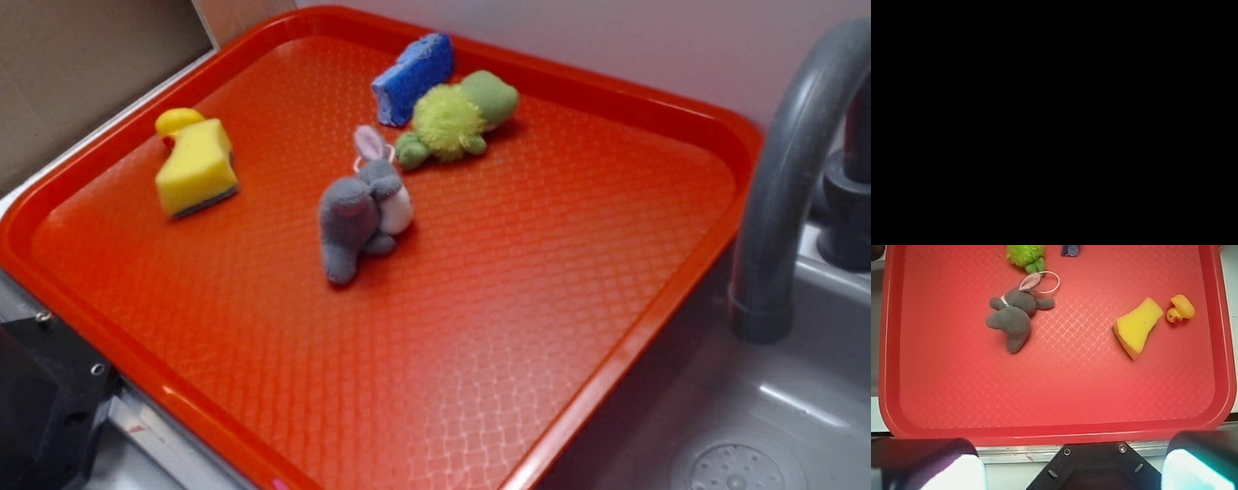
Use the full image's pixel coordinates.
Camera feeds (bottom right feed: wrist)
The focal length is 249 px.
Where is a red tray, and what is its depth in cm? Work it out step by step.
Position in the image: (924, 399)
Edges: (881, 326), (1227, 310)
Span in pixels = √((1227 - 881)² + (326 - 310)²) = 346 px
Physical span ≈ 41.1 cm
Depth = focal length × physical span / span in pixels = 249 × 41.1 / 346 = 29.6 cm
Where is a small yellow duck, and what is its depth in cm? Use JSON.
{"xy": [1180, 309], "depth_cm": 27.1}
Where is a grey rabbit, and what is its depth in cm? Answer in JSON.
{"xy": [1013, 314], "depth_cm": 25.4}
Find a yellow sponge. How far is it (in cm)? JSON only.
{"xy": [1137, 327], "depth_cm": 27.0}
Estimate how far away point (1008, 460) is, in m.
0.280
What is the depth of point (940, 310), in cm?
30.2
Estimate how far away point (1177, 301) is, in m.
0.272
